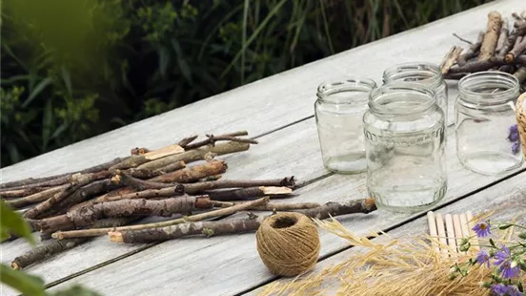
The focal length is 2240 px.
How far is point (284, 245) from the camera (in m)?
2.236
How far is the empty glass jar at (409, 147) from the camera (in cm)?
236.9
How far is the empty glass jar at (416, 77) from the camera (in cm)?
250.9
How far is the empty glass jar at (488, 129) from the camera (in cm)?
245.3
